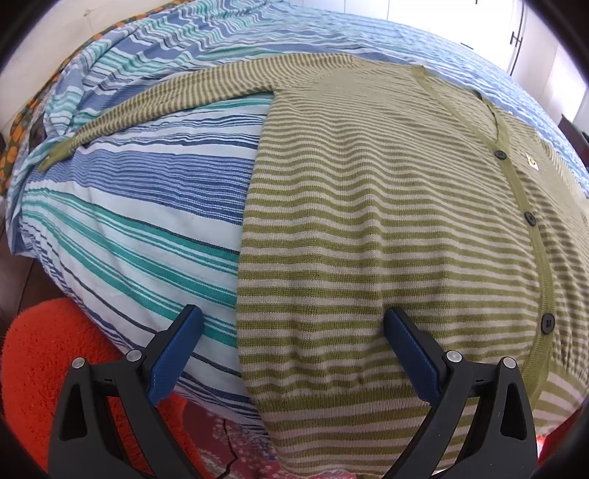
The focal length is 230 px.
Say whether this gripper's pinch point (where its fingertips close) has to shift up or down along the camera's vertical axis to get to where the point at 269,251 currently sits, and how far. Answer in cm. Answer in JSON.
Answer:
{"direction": "up", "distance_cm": 3.1}

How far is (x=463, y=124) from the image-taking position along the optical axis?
18.0cm

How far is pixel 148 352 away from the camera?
65 millimetres

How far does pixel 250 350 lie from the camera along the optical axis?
9.5 centimetres

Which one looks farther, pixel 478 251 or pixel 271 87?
pixel 271 87

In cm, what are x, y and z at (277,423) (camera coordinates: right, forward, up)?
(-0.7, 8.7, -9.0)

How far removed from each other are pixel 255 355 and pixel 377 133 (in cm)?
17.2

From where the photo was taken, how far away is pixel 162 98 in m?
0.238

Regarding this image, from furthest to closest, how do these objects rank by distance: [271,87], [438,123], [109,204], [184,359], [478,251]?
[271,87]
[438,123]
[109,204]
[478,251]
[184,359]

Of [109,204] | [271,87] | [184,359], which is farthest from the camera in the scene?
[271,87]

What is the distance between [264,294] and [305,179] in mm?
68

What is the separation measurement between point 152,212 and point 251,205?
70 millimetres

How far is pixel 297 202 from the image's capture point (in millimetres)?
122

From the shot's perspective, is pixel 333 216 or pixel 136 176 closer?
pixel 333 216

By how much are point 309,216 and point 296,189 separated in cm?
2.0

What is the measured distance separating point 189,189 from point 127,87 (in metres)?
0.396

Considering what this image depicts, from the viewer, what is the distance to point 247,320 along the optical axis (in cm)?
10.0

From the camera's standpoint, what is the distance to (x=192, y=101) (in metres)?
0.215

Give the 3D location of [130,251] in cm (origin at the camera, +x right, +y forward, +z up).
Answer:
(-10.2, 11.7, -0.5)

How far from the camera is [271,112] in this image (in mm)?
172

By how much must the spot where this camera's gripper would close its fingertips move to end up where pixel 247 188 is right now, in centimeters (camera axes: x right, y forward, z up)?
(-2.6, 0.3, 6.8)

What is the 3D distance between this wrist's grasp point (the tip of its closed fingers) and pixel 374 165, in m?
0.101

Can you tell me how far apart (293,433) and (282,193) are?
0.132 metres

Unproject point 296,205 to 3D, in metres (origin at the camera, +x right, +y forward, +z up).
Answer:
(0.003, 0.121, 0.020)

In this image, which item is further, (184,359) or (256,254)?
(256,254)

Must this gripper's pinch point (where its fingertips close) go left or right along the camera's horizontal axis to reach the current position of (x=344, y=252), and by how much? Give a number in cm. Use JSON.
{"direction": "right", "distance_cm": 2.6}

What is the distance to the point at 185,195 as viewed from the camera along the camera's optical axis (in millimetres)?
134
